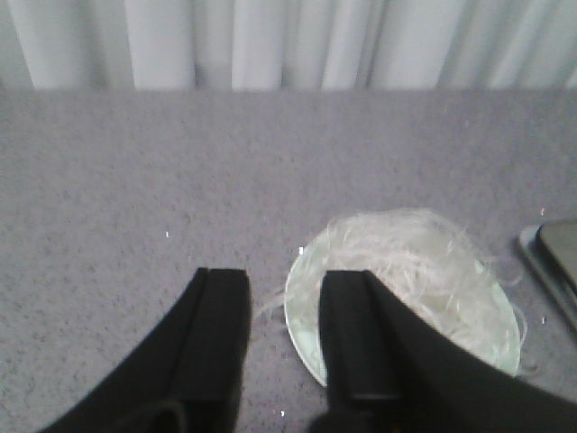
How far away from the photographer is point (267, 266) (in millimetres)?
400

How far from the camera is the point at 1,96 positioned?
0.56 metres

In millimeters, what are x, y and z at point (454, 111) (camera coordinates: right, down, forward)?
(227, -117, 611)

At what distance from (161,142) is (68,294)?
209 mm

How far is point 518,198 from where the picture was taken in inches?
19.24

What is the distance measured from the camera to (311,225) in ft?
1.44

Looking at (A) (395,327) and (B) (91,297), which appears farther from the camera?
(B) (91,297)

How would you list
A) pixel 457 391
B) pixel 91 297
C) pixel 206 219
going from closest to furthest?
pixel 457 391 → pixel 91 297 → pixel 206 219

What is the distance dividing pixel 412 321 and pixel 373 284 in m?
0.02

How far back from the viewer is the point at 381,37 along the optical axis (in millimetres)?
631

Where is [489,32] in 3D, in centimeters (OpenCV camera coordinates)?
(28.7, -23.5, 63.8)

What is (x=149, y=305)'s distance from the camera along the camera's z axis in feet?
1.20

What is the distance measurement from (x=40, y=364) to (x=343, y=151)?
36.5cm

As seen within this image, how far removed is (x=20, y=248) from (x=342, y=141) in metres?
0.36

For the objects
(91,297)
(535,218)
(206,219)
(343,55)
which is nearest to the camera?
(91,297)

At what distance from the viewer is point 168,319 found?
0.291 ft

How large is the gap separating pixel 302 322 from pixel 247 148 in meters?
0.24

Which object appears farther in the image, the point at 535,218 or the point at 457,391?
the point at 535,218

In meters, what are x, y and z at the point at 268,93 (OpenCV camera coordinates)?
(-0.029, -0.142, 0.611)

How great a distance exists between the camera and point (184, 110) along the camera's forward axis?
0.56m

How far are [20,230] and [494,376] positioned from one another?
44.1 cm

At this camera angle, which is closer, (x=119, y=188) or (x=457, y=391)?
(x=457, y=391)

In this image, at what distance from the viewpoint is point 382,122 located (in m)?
0.58
